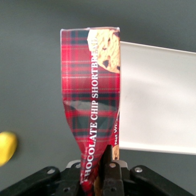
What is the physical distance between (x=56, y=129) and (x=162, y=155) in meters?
0.307

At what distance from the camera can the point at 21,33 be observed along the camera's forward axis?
382 mm

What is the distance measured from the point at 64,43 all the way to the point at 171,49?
1.160 feet

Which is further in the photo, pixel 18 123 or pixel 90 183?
pixel 18 123

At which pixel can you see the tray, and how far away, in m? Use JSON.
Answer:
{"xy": [174, 102], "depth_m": 0.404}

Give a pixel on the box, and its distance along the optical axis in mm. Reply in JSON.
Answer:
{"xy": [93, 102], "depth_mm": 98}

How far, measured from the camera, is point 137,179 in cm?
10.0

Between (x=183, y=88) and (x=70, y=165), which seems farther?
(x=183, y=88)

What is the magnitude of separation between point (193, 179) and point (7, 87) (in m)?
0.583

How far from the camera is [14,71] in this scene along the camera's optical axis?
0.400 meters

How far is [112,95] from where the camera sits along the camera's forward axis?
0.097 m

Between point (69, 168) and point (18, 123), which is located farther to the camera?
point (18, 123)

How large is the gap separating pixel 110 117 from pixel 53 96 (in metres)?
0.334

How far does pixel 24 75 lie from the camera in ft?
1.317

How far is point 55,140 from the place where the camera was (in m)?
0.434

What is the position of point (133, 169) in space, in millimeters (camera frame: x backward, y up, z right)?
(-105, -49, 24)

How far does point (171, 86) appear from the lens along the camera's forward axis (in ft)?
1.297

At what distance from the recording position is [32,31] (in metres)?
0.381

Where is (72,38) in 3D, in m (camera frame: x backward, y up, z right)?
(-0.101, 0.037, -0.016)
